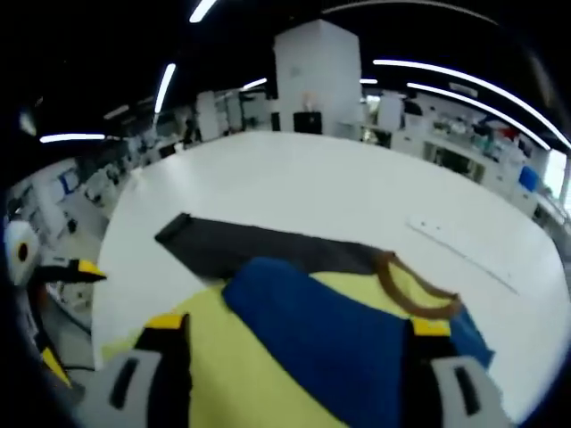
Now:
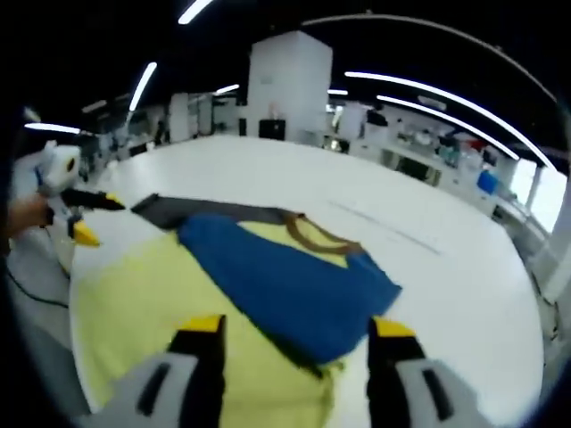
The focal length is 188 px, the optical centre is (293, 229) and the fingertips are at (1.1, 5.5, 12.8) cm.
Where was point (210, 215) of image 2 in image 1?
[271, 262]
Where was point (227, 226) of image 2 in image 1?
[299, 281]
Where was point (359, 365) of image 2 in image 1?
out of view
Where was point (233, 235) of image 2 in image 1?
[312, 301]
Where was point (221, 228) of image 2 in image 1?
[292, 287]
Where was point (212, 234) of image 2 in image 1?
[281, 298]
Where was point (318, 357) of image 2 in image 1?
out of view
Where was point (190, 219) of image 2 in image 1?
[244, 270]
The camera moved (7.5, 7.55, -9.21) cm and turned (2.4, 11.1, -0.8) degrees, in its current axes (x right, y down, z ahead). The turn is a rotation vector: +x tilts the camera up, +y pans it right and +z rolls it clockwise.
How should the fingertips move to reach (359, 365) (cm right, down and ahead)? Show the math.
In image 1: out of view, so can't triangulate
Depth by eye ≈ 14.1 cm
Right of the camera ≈ 6.5 cm
Down from the camera ≈ 13.3 cm
Offset = (right, down, depth) - fingertips = (6.5, 13.3, 14.1) - (1.1, 5.5, 12.8) = (5.4, 7.8, 1.3) cm
Between the fingers? no
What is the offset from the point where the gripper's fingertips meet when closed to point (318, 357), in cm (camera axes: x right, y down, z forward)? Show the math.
In image 1: out of view, so can't triangulate
Depth by eye ≈ 13.6 cm
Right of the camera ≈ 2.2 cm
Down from the camera ≈ 11.1 cm
Offset = (right, down, depth) - fingertips = (2.2, 11.1, 13.6) - (1.1, 5.5, 12.8) = (1.1, 5.6, 0.8) cm
Between the fingers? no
